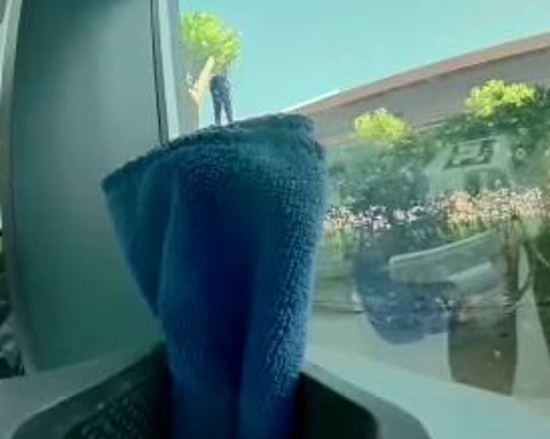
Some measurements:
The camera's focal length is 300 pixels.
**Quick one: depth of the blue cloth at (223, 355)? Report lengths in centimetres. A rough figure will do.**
7

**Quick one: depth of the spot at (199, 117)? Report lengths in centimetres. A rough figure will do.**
24

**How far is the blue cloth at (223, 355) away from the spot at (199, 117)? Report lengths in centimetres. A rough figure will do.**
22

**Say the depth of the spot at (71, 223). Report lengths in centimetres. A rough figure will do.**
16

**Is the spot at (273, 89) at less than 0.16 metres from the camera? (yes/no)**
no

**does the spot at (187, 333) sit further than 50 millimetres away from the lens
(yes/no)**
yes

